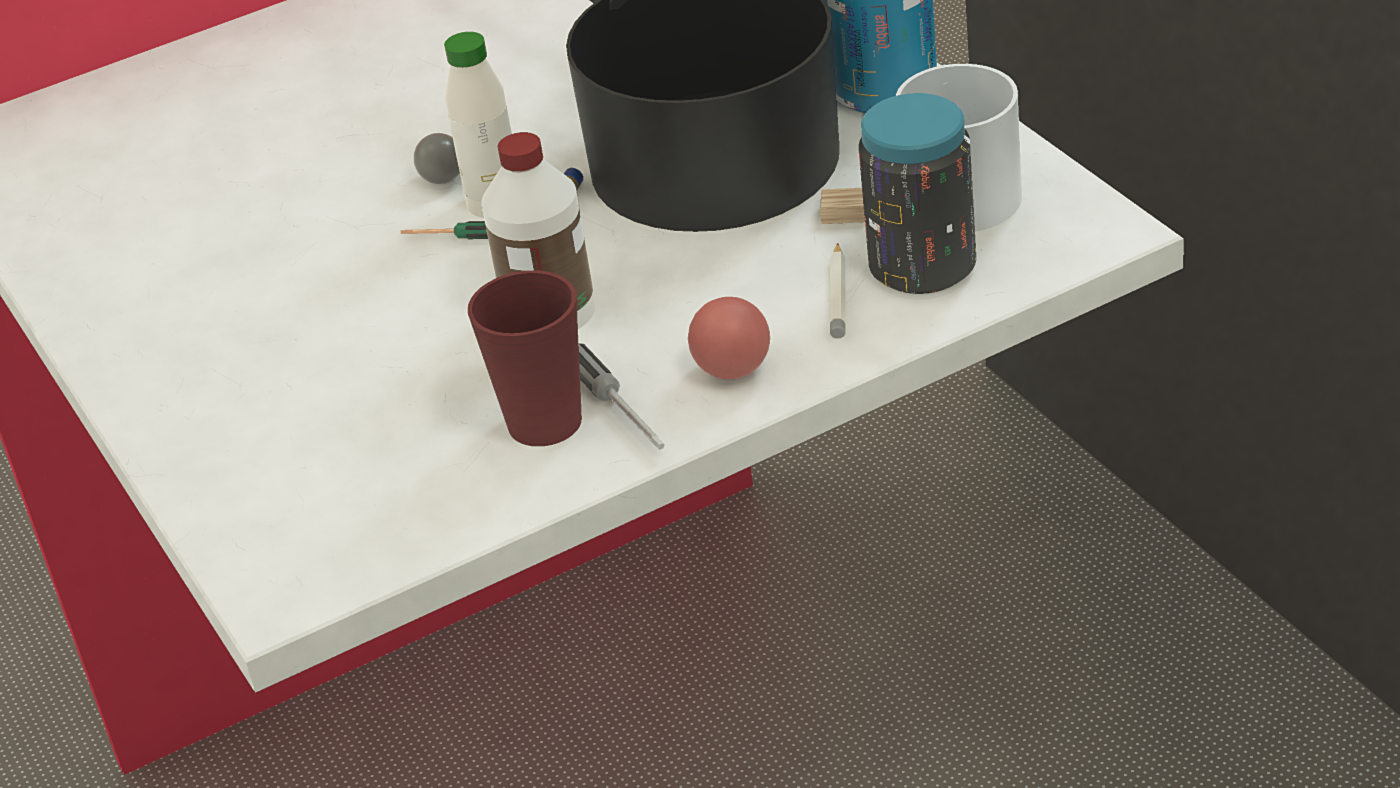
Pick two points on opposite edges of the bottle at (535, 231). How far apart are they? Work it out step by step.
Actual size ≈ 6.5 cm
Edge pixels: (489, 240), (581, 224)
Size in pixels = √((581 - 489)² + (240 - 224)²) = 93 px
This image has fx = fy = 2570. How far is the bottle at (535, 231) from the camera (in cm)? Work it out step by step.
Distance from the camera = focal length × actual size / size in pixels = 2570 × 6.5 / 93 = 179.6 cm
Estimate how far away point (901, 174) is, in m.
1.761
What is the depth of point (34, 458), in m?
2.385
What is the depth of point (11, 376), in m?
2.329
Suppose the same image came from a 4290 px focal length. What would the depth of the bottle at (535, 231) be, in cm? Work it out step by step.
Distance from the camera = focal length × actual size / size in pixels = 4290 × 6.5 / 93 = 299.8 cm
